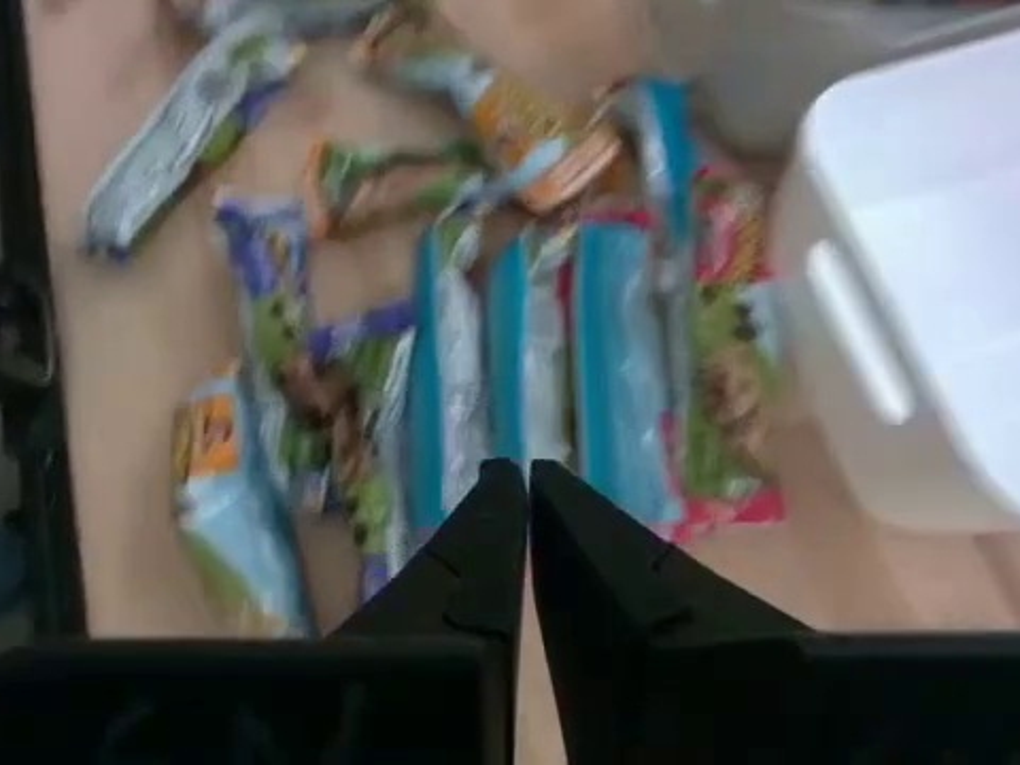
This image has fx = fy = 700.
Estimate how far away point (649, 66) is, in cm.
30.8
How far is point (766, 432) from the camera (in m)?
0.237
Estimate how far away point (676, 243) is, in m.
0.260
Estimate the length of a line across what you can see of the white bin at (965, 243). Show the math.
Physical span ~ 14.2 cm
Edge pixels: (963, 47), (963, 530)
Span in pixels = 530 - 47 = 483 px
